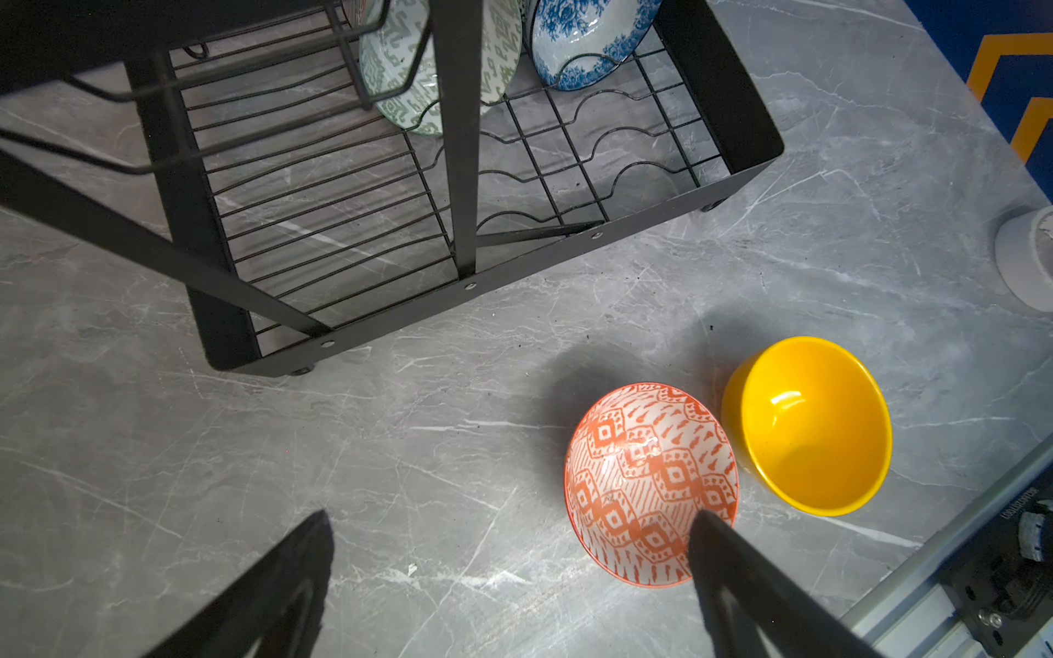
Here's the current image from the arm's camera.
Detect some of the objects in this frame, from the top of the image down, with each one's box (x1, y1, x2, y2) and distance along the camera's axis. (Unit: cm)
1. black metal dish rack: [0, 0, 783, 376]; 29.8 cm
2. blue floral bowl: [527, 0, 661, 90]; 32.8 cm
3. green patterned plate: [360, 0, 522, 136]; 27.6 cm
4. yellow bowl: [721, 337, 893, 516]; 29.1 cm
5. orange patterned bowl: [564, 383, 739, 588]; 28.2 cm

